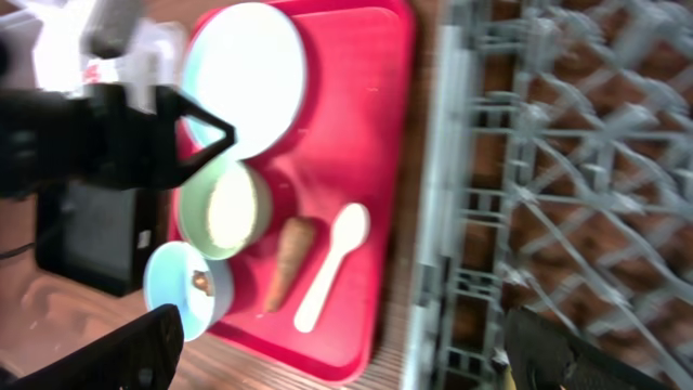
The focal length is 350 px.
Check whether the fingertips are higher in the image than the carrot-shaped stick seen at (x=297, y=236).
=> no
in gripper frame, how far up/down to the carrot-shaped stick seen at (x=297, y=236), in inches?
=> 4.7 in down
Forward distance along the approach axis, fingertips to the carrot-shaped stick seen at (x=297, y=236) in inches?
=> 9.4 in
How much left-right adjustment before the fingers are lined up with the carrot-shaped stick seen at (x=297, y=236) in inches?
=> 1.9 in left
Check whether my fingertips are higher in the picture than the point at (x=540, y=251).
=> no
